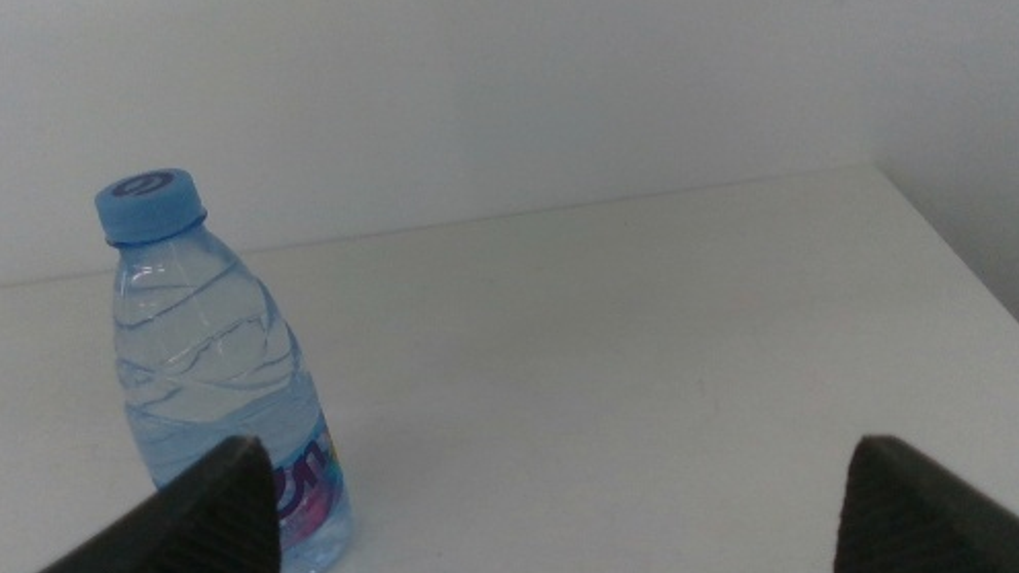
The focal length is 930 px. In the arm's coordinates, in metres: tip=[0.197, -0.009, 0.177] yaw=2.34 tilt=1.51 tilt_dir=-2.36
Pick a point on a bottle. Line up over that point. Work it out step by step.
Bottle: pixel (214, 378)
Where the gripper would land: below the image
Gap right in the image ≈ -0.119 m
Gap up in the image ≈ 0.176 m
Image right, in the arm's axes = (cos(yaw), sin(yaw)) = (cos(2.34), sin(2.34)) = (-0.696, 0.718)
Image up, in the arm's axes = (-sin(yaw), cos(yaw)) = (-0.718, -0.696)
Move = gap right × image right + gap up × image up = -0.119 × (-0.696, 0.718) + 0.176 × (-0.718, -0.696) = (-0.044, -0.208) m
New position = tip + move = (0.197, -0.009) + (-0.044, -0.208) = (0.153, -0.217) m
Distance to move = √((-0.044)² + (-0.208)²) = 0.213 m
Lined up to begin with (within 0.02 m)? 0.213 ≥ 0.02, so no
